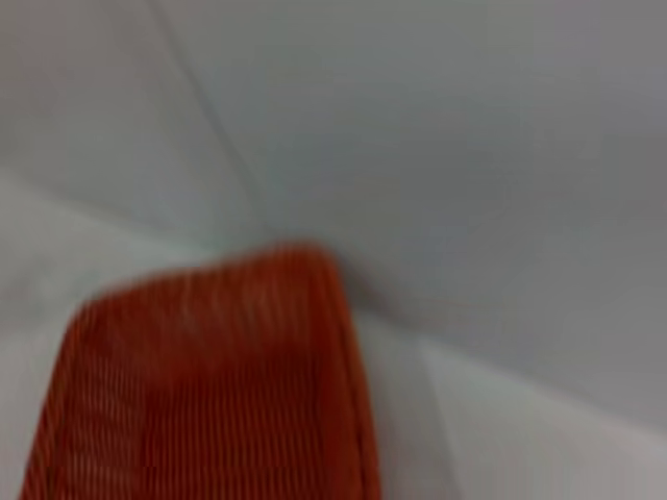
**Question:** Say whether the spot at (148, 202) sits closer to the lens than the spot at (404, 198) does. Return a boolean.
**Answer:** False

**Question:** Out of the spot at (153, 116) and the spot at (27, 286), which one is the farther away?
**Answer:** The spot at (27, 286)

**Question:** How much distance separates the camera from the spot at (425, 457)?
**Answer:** 0.471 m

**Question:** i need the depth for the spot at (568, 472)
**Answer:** 0.441 m

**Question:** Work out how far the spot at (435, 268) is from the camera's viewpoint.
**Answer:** 0.441 m

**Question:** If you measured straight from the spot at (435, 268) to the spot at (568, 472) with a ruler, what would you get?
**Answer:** 0.168 m

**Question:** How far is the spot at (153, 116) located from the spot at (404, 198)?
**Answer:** 0.216 m

